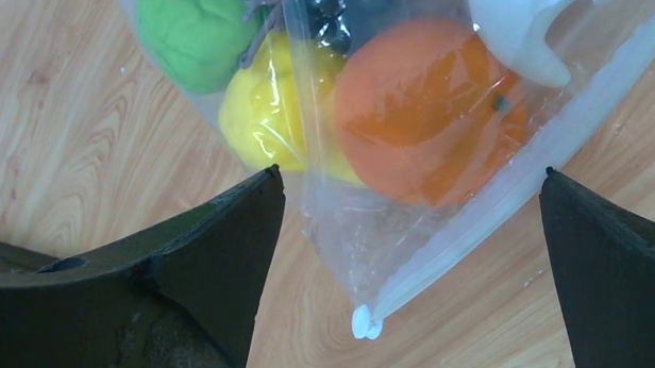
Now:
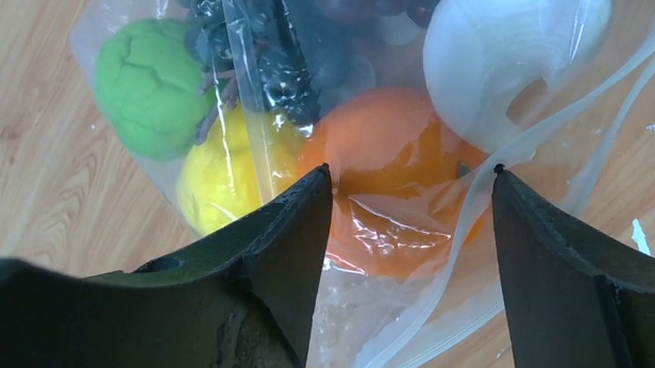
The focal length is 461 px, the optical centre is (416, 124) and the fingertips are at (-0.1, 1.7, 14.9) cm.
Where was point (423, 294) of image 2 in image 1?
[455, 223]
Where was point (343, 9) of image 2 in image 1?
out of view
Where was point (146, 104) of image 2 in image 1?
[189, 34]
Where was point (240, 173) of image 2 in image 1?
[285, 95]
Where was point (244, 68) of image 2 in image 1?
out of view
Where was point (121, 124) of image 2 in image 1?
[164, 54]
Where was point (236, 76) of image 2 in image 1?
[282, 1]
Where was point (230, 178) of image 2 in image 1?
[276, 98]
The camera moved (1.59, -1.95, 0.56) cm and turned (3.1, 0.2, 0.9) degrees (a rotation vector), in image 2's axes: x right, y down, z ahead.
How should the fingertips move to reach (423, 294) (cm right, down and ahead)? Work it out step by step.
Match in image 1: (455, 223)
Lens distortion: small
With the camera's turn undone = (455, 223) rotated by (-3.1, -0.2, -0.9) degrees = (456, 249)
Disparity in y = 249 - 294 = -45 px
Pixels from centre = 249 - 124 = 125 px
Depth = (focal length · move down - pixels from centre · move ahead) / disparity = (461 · (-1.95) - 125 · 0.56) / (-45) = (-898.95 - 70) / (-45) = -968.95 / (-45) = 21.5 cm
Right of the camera = (x - centre x) · depth / focal length = (423 - 416) · 21.5 / 461 = 0.3 cm
Down from the camera = (y - centre y) · depth / focal length = (294 - 124) · 21.5 / 461 = 7.9 cm
From the fingertips = (right, down, depth) - fingertips = (0.3, 7.9, 21.5) - (-0.1, 1.7, 14.9) = (0.4, 6.2, 6.6) cm
Between the fingers? no
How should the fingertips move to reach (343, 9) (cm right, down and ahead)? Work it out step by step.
Match in image 1: out of view, so can't triangulate
Depth by eye ≈ 15.4 cm
Right of the camera = (x - centre x) · depth / focal length = (343 - 416) · 15.4 / 461 = -2.4 cm
Down from the camera = (y - centre y) · depth / focal length = (9 - 124) · 15.4 / 461 = -3.8 cm
From the fingertips = (right, down, depth) - fingertips = (-2.4, -3.8, 15.4) - (-0.1, 1.7, 14.9) = (-2.3, -5.5, 0.5) cm
Between the fingers? no
